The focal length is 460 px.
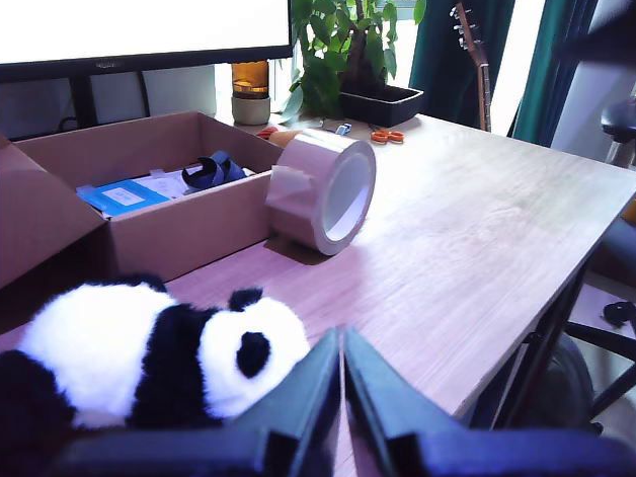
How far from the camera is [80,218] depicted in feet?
1.003

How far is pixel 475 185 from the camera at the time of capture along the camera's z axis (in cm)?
59.1

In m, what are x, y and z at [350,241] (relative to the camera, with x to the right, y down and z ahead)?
(0.032, 0.003, 0.449)

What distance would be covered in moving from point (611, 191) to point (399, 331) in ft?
1.449

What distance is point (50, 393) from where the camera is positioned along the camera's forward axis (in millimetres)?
208

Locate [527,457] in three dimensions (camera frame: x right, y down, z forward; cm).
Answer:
(2.4, 2.5, 5.2)

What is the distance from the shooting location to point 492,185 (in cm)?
59.5

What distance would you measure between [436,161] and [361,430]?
0.609 metres

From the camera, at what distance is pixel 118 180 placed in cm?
52.5

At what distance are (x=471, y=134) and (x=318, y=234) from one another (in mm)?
511

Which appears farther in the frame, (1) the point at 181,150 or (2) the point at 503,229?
(1) the point at 181,150

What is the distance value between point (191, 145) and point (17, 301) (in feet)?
0.951

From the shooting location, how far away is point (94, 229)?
31.6cm

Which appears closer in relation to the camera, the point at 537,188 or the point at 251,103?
the point at 537,188

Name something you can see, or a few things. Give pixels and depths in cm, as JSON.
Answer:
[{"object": "panda plush", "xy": [158, 348], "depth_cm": 21.4}]

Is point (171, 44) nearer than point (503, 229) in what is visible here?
No

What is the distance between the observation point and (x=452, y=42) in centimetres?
112.0

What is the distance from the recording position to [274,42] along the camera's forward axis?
676 millimetres
